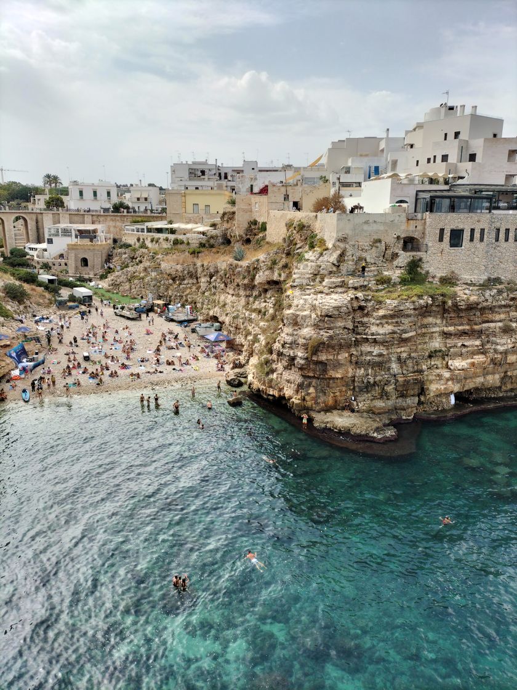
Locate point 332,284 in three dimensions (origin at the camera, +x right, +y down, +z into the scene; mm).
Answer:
(5873, -4752, 38656)

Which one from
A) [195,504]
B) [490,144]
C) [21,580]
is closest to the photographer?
[21,580]

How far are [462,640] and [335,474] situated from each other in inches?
461

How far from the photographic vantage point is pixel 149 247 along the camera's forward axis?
78.5 m

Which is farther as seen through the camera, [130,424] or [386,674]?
[130,424]

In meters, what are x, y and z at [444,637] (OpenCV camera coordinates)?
(7.52, 11.80, 19.72)

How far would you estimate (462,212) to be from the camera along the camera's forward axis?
42031 mm

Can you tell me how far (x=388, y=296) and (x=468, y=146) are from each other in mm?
25716

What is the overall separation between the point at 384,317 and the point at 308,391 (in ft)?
25.9

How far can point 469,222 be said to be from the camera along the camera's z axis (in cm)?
4169

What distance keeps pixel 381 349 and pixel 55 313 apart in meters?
43.8

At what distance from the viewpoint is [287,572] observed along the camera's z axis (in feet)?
74.7

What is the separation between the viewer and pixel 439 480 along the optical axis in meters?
29.5

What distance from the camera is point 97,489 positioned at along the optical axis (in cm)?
2834

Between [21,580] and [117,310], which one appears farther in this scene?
[117,310]

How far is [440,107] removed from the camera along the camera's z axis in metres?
60.4

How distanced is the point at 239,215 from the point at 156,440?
1508 inches

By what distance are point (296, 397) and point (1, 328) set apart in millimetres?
32955

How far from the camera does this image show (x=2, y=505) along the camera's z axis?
88.2ft

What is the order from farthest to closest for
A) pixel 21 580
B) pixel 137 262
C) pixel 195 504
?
pixel 137 262
pixel 195 504
pixel 21 580

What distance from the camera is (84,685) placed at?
17.7m

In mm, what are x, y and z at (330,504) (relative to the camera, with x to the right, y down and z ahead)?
(4074, 8998, 27500)

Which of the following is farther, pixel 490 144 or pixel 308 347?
pixel 490 144
